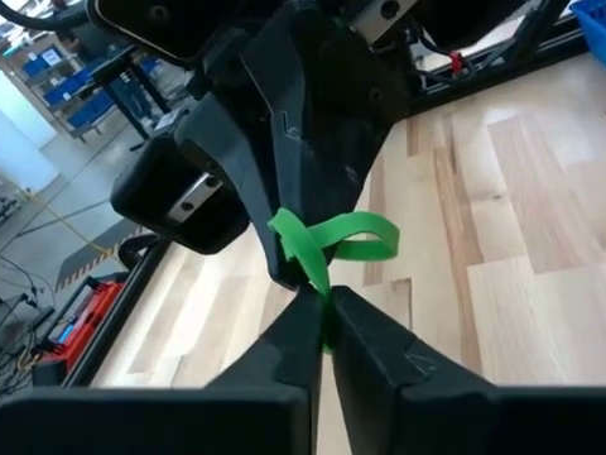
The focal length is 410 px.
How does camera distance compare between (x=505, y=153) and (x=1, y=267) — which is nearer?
(x=505, y=153)

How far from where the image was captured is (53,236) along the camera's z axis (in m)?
3.785

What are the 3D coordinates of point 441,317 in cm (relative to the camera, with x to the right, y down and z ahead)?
(10.0, 6.5, 29.8)

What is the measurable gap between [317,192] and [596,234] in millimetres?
266

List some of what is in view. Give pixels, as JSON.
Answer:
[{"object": "green band", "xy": [311, 268]}]

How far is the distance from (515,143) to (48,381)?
1629 millimetres

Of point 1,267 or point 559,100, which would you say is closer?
point 559,100

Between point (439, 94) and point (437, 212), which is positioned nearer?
point (437, 212)

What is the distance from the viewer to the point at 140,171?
177mm

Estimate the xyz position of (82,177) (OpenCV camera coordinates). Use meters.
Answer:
(-2.618, -0.593, 4.755)

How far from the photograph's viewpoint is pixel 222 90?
0.503 feet

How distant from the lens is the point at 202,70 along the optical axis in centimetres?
16.1

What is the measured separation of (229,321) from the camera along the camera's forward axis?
40.8 centimetres

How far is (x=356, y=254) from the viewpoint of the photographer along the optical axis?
110mm

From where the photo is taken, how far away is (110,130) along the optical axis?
5.383 meters

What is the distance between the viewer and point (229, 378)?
0.060 m

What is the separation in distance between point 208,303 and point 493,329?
0.288m

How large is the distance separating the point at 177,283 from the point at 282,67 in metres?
0.427
